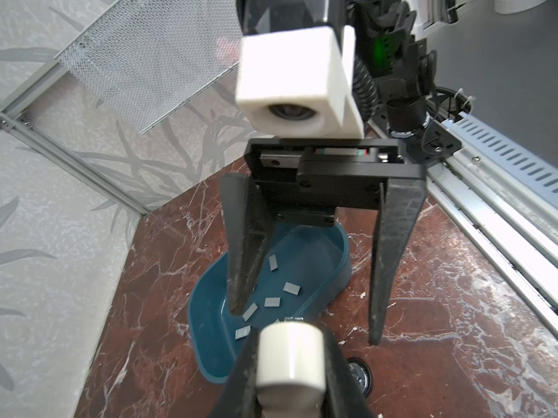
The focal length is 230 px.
[request] Estimate the distance that separates the staples at x=272, y=301 and the point at x=196, y=168.
[A] 26.1 centimeters
[B] 17.9 centimeters
[C] 38.0 centimeters
[D] 55.3 centimeters
[reply] D
[request] Estimate the distance that separates the point at x=143, y=82 and the point at x=548, y=393.
[A] 141.5 centimeters
[B] 73.9 centimeters
[reply] B
[request] Estimate the distance that separates the point at x=337, y=306 and the point at x=188, y=47.
[A] 55.0 centimeters
[B] 92.8 centimeters
[C] 32.6 centimeters
[D] 19.3 centimeters
[reply] A
[request] Estimate the distance that separates the point at x=156, y=325 and the point at x=209, y=363.
[A] 15.4 centimeters
[B] 33.4 centimeters
[C] 49.1 centimeters
[D] 22.7 centimeters
[reply] D
[request] Which is farther away in this picture, the point at x=143, y=82 or the staples at x=272, y=301?
[A] the staples at x=272, y=301
[B] the point at x=143, y=82
[reply] B
